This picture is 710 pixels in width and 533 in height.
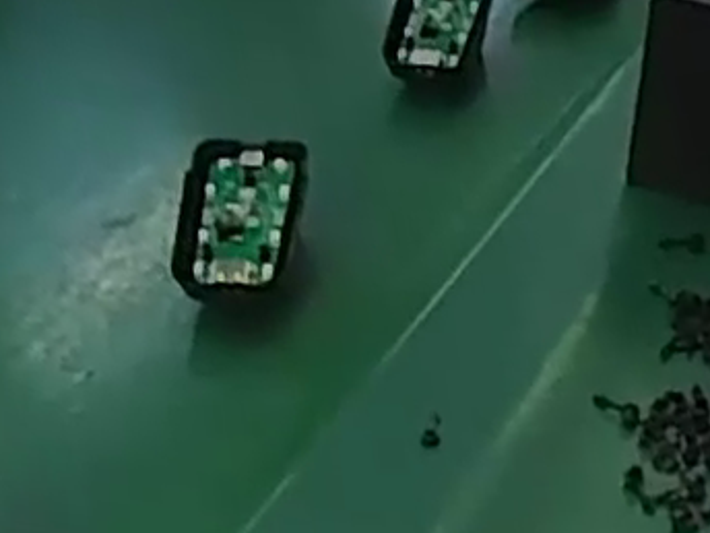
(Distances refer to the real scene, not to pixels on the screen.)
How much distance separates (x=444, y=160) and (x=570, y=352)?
164 millimetres

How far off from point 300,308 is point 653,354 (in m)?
0.129

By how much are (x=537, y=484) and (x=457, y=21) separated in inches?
11.13

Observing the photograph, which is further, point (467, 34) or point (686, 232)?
point (467, 34)

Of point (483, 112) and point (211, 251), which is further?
point (483, 112)

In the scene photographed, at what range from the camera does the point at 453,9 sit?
0.652 m

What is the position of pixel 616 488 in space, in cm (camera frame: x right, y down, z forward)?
(8.1, 6.9, 43.0)

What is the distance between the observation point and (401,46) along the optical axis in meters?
0.643

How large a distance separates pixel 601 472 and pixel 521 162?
0.726ft

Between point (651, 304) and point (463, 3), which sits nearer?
point (651, 304)

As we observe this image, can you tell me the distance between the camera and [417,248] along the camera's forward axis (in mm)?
590

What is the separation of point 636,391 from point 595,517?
2.25 inches

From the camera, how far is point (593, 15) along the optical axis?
0.719 m

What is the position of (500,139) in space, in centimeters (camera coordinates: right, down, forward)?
(6.5, -5.7, 63.1)

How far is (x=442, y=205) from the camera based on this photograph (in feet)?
1.991

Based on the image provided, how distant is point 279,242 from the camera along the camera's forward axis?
1.676ft

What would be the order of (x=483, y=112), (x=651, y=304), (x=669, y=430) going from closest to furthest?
1. (x=669, y=430)
2. (x=651, y=304)
3. (x=483, y=112)

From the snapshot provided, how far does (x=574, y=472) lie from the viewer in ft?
1.428

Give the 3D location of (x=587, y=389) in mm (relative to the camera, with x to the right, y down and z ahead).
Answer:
(77, 41, 464)

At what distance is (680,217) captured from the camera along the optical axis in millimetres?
551

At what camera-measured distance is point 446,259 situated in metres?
0.585

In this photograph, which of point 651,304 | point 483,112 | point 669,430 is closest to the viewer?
point 669,430

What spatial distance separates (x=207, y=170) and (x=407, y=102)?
0.446ft
